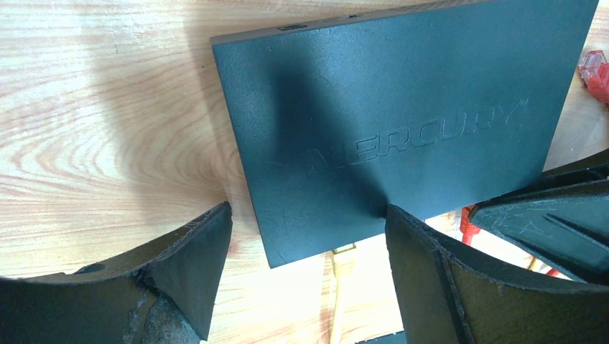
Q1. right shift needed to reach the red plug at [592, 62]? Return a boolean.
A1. True

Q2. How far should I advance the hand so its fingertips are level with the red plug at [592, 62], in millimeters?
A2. 83

